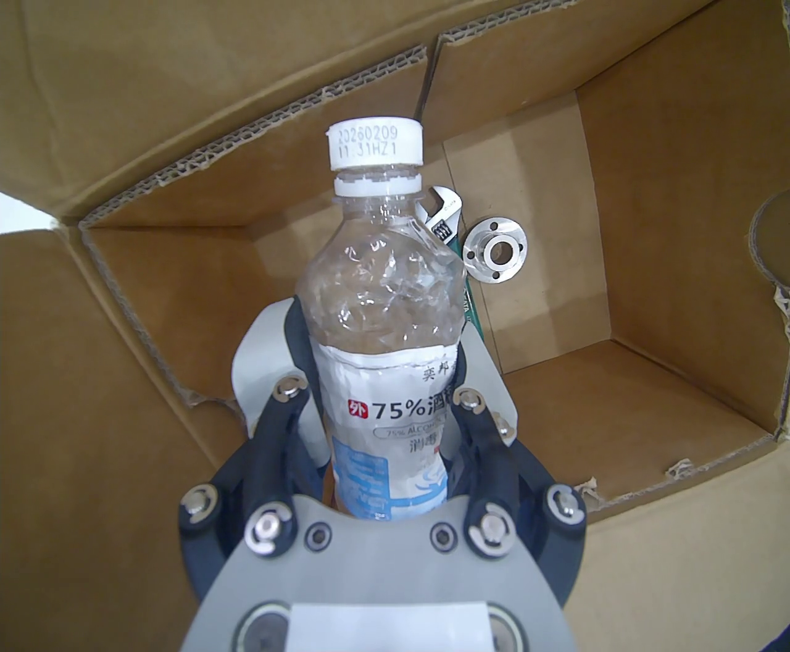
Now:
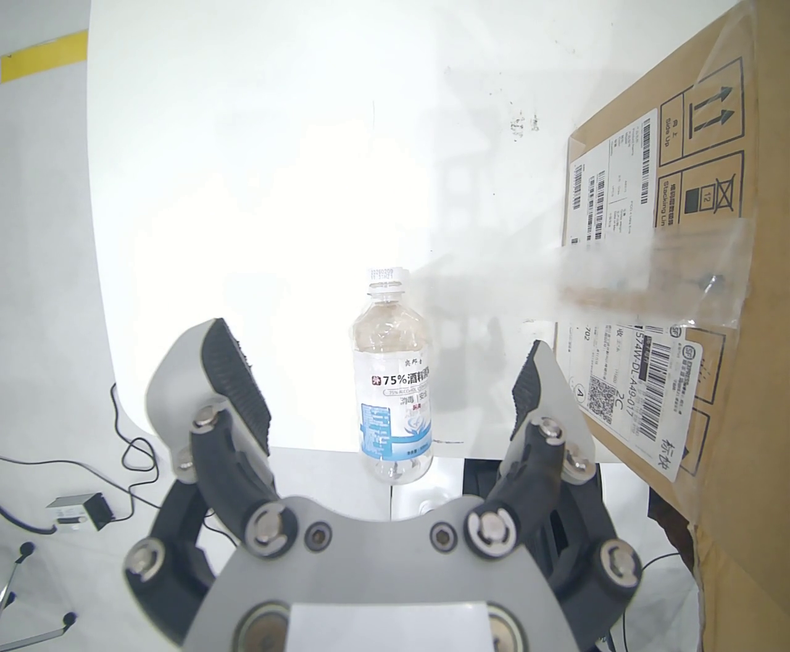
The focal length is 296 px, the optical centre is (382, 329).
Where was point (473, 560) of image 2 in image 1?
on the gripper
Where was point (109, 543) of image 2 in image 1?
hidden
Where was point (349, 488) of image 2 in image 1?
hidden
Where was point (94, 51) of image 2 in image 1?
out of view
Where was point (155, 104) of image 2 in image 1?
out of view
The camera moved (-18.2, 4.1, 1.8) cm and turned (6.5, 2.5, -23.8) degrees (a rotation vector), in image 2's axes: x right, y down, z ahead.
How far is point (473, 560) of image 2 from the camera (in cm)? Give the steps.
Same point in image 1: it moves with the camera, so can't triangulate
Estimated depth ≈ 5.4 cm
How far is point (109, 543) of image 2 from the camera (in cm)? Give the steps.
Same point in image 1: hidden, so can't triangulate
Estimated depth ≈ 110.9 cm
